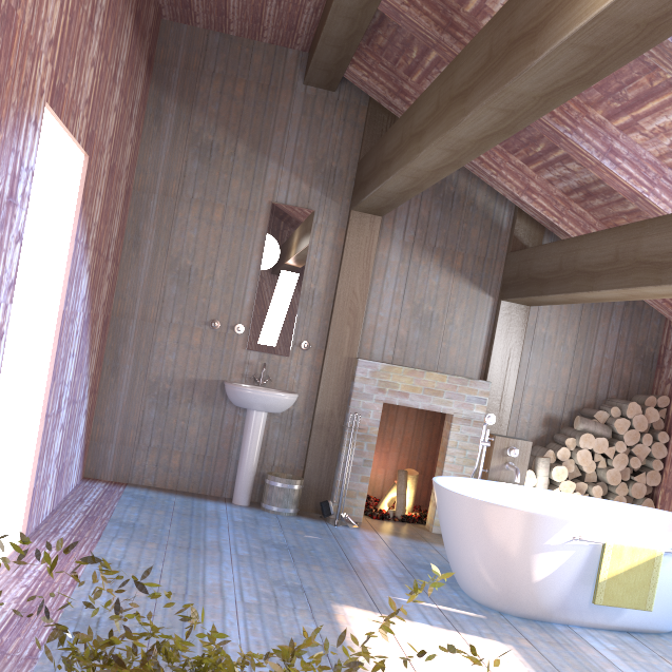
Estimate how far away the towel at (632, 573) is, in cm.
522.9
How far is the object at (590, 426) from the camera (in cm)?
764.7
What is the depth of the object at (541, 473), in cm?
752.8
